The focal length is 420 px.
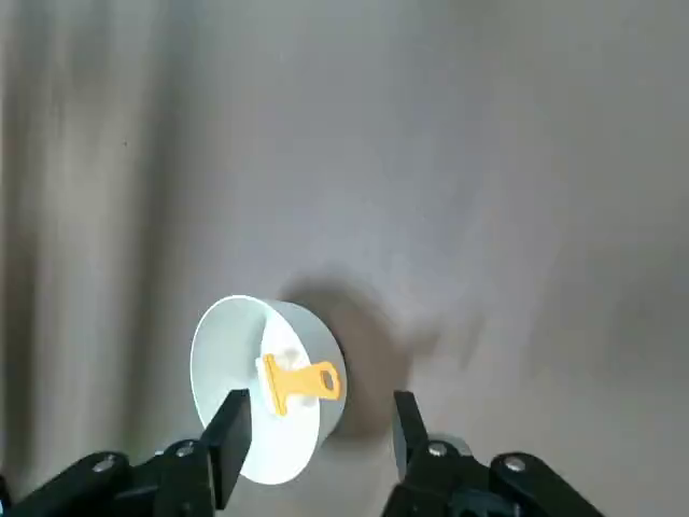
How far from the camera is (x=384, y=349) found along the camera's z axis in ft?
0.834

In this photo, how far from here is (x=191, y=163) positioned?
35.3 centimetres

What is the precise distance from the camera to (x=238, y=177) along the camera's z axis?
0.320 metres

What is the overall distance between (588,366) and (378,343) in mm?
113

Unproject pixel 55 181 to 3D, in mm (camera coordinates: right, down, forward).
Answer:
(-359, -98, 511)

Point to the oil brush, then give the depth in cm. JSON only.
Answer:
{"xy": [298, 379], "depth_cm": 23.7}

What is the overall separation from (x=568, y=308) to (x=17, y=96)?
708 mm

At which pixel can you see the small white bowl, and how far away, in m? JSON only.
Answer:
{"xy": [270, 389], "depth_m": 0.284}

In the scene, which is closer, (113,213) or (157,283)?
(157,283)

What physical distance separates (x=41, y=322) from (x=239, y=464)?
0.575m

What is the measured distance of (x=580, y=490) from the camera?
197mm

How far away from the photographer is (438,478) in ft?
0.303

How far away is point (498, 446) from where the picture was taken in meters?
0.218

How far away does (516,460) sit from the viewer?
0.099 m

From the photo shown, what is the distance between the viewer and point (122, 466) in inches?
3.96

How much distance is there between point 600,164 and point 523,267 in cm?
5.7

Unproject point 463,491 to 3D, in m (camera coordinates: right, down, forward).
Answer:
(0.026, 0.051, 0.092)

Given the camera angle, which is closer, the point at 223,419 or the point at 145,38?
the point at 223,419
